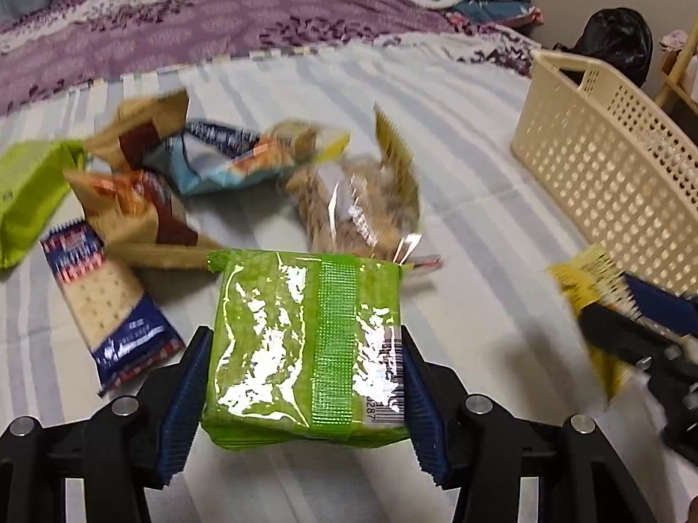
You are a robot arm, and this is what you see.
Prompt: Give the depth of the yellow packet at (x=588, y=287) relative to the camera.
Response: 5.1 in.

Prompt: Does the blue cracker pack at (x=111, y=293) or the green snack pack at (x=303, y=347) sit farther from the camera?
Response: The blue cracker pack.

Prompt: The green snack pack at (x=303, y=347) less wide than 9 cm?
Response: Yes.

